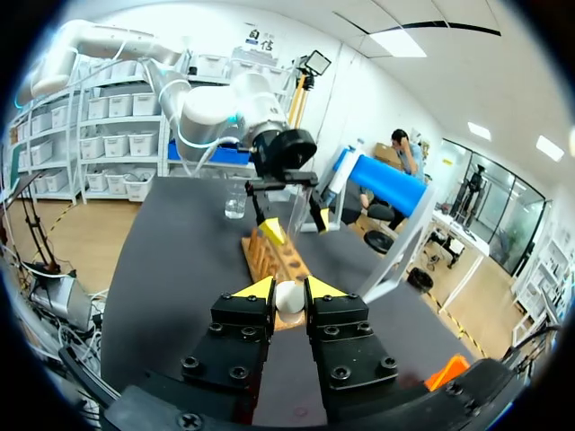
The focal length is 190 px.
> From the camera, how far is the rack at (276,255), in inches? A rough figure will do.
about 13 inches
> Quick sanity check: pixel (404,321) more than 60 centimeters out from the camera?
no
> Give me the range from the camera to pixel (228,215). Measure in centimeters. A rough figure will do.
about 54 centimeters
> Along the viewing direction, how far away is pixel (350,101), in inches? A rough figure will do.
about 101 inches
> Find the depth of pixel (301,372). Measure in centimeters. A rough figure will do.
about 20 centimeters
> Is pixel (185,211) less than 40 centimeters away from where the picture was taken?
no
